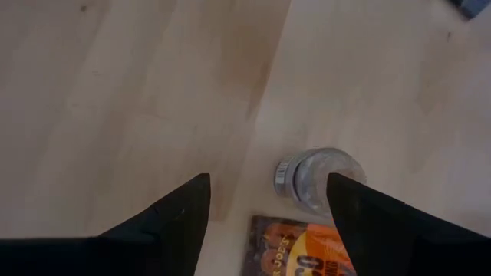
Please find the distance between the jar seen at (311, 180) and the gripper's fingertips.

28 mm

